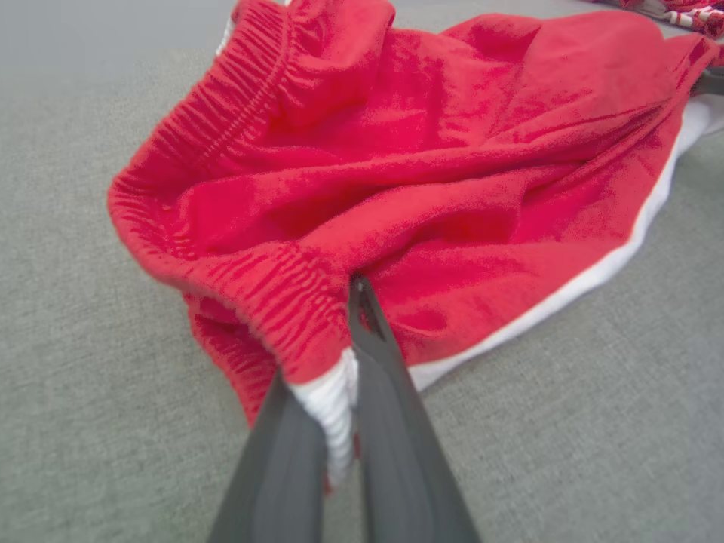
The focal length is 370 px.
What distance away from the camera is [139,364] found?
0.13 m

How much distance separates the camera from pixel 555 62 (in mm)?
161

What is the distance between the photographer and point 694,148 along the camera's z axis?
0.711ft

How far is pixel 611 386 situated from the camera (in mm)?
137

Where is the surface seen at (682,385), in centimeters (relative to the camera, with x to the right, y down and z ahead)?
(12.0, 4.3, 14.0)

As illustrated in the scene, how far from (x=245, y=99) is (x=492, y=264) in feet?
0.34

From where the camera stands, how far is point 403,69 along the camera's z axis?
0.18 m

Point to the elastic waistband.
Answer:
(291, 302)

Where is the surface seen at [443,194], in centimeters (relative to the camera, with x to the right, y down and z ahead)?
(2.9, -2.8, 13.2)

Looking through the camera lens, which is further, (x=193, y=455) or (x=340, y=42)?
(x=340, y=42)

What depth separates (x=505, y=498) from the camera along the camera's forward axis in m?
0.12

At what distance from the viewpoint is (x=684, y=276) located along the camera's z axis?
166mm

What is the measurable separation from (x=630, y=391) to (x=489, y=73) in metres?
0.15

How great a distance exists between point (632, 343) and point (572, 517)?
0.230 feet

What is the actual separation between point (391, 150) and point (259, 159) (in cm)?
6.3

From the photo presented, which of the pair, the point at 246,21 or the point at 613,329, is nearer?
the point at 246,21

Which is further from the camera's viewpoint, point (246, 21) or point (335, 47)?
point (335, 47)

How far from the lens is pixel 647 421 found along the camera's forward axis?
0.13 m
